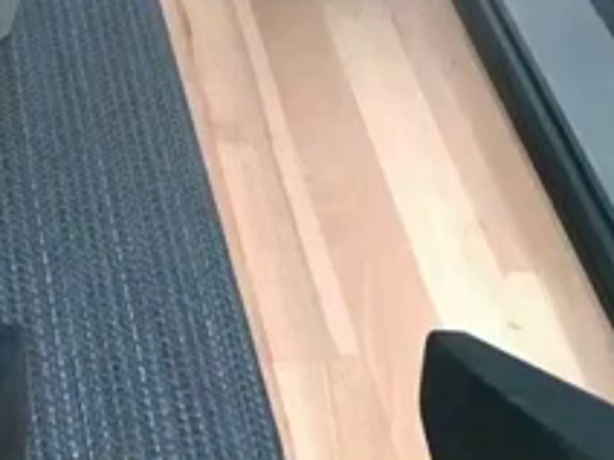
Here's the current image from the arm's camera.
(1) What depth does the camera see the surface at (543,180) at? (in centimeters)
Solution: 57.1
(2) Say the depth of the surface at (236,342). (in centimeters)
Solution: 43.7
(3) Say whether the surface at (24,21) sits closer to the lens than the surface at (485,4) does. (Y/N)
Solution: Y
